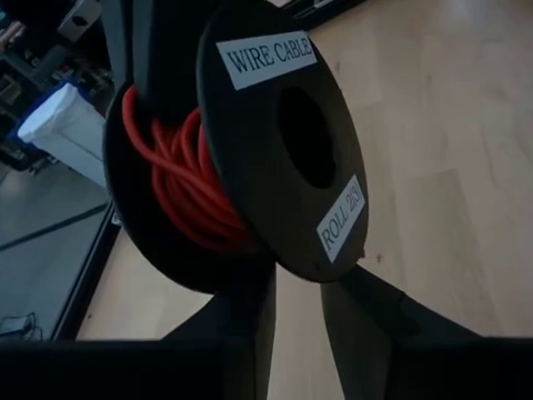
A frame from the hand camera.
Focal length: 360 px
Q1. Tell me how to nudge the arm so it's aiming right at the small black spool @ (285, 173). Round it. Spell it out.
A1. One centimetre to the left; four centimetres up

